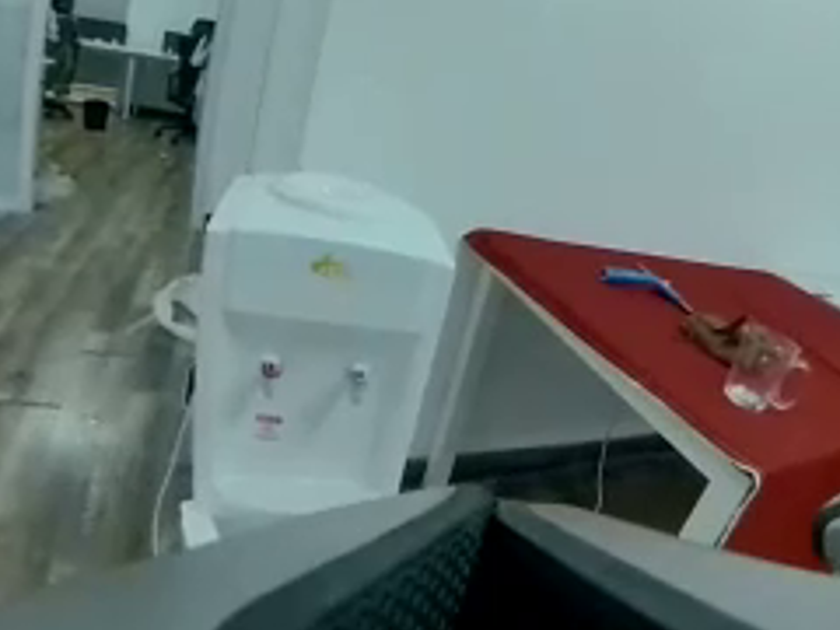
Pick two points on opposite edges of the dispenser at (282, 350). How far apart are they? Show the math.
True span ≈ 29.4 cm
Edges: (197, 350), (435, 350)
Apparent span = 435 − 197 = 238 px
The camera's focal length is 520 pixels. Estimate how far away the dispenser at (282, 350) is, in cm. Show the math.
Distance = focal length × true span ÷ apparent span = 520 × 29.4 ÷ 238 = 64.2 cm
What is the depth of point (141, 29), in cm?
425.9
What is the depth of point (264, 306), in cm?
57.9
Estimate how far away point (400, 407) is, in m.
0.695
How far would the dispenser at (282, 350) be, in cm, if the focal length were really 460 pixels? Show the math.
Distance = focal length × true span ÷ apparent span = 460 × 29.4 ÷ 238 = 56.8 cm
